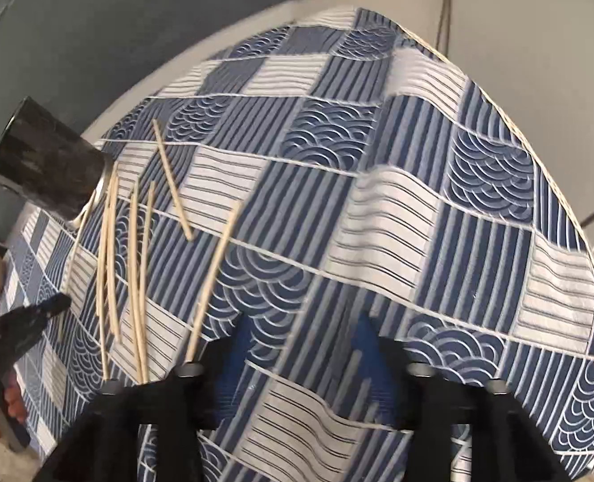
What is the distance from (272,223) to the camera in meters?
0.195

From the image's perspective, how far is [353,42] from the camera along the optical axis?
0.805 ft

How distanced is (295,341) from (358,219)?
8.8cm

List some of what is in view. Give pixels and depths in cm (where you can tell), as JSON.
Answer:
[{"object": "cloth", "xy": [490, 165], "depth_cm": 16.2}, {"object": "single stick", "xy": [214, 274], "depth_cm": 19.4}, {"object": "holder", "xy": [47, 162]}]

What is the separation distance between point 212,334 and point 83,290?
0.191m

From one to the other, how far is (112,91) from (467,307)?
537 mm

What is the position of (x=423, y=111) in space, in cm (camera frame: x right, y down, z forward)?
(10.1, -10.5, 18.7)

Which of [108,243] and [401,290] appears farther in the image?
[108,243]

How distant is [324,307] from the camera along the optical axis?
16.5 cm

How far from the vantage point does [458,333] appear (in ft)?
0.450

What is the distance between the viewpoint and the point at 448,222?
0.159 m

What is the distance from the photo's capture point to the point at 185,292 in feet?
0.645

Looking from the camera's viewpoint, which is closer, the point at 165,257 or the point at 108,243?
the point at 165,257

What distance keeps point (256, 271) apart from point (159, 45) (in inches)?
15.23

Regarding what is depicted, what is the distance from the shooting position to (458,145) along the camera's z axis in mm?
172

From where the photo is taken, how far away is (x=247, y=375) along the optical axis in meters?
0.164

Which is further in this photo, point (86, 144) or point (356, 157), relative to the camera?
point (86, 144)

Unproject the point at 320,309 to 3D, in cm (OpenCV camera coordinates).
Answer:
(1.4, 4.2, 16.6)
